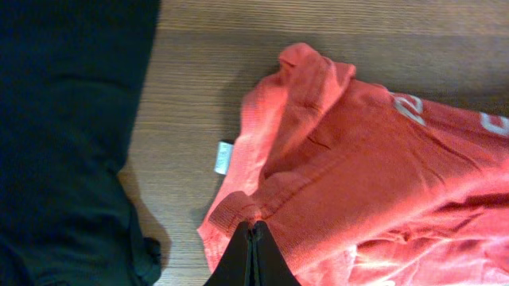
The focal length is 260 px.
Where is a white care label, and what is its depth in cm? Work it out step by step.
Position in the image: (225, 147)
Opposite edges: (219, 172), (226, 143)
Size in pixels = √((226 - 219)² + (172 - 143)²) = 30 px
Physical size ≈ 3.4 cm
Depth = focal length · physical size / size in pixels = 260 · 3.4 / 30 = 29.5 cm
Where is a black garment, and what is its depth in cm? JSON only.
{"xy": [76, 43], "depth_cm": 25.6}
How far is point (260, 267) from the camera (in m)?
0.062
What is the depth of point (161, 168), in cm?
28.3
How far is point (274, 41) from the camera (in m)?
0.264
